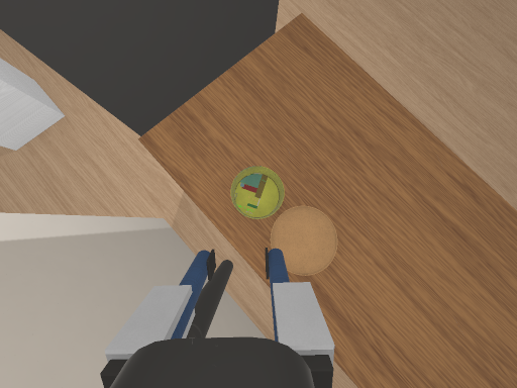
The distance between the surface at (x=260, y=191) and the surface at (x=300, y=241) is 19.2 centimetres.
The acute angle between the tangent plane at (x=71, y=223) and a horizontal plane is 90 deg.
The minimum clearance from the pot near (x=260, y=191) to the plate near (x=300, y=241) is 2.1 centimetres.
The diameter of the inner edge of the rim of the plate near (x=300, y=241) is 19.1 centimetres.
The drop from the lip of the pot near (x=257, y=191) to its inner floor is 6.4 centimetres.
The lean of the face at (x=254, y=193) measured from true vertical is 90 deg.
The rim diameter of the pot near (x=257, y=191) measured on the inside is 14.2 centimetres.
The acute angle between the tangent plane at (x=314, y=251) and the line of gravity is 90 deg.
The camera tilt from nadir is 9 deg.
